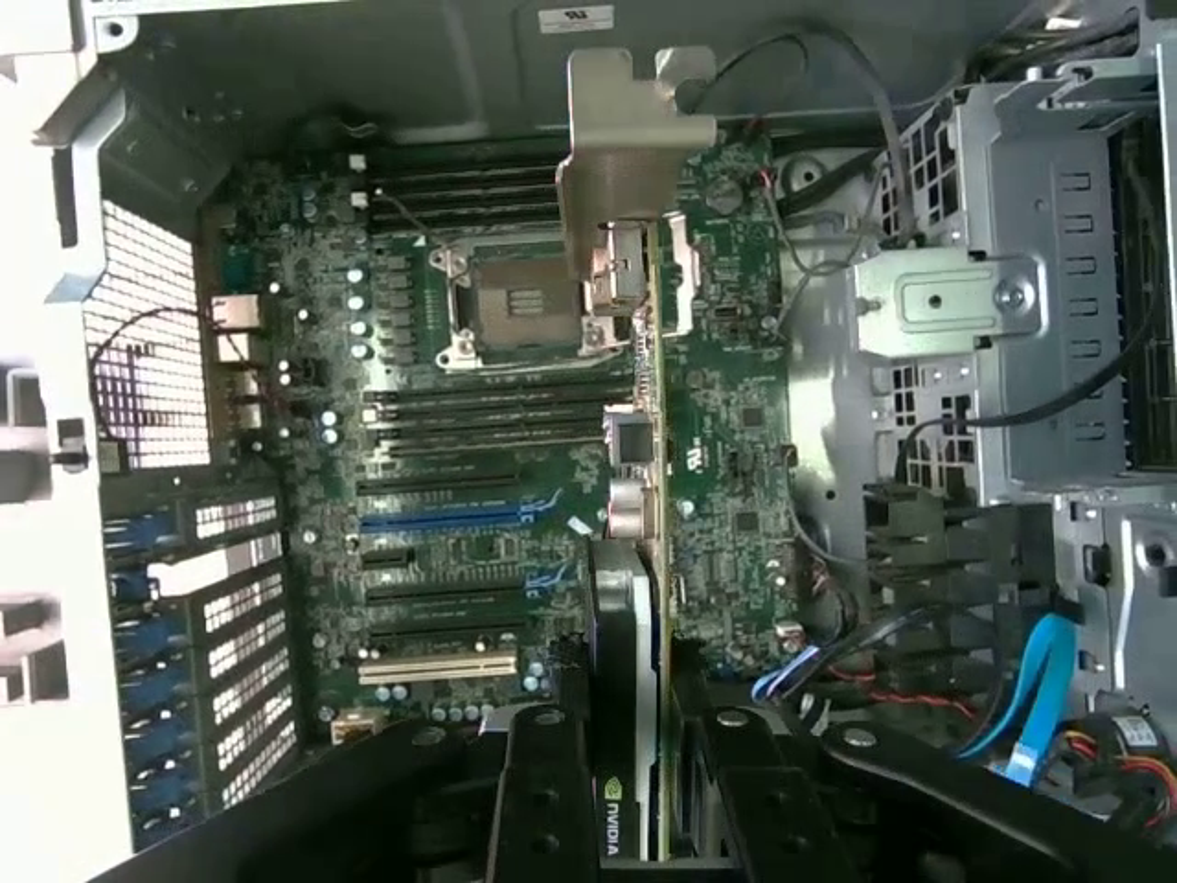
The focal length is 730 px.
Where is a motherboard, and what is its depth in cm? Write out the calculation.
Location: (438, 378)
Edges: (265, 455), (785, 408)
Span in the image = √((785 - 265)² + (455 - 408)²) = 522 px
True span ≈ 29.2 cm
Depth = focal length × true span / span in the image = 730 × 29.2 / 522 = 40.8 cm
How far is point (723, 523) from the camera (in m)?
0.409
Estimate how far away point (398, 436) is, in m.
0.398
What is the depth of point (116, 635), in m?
0.276
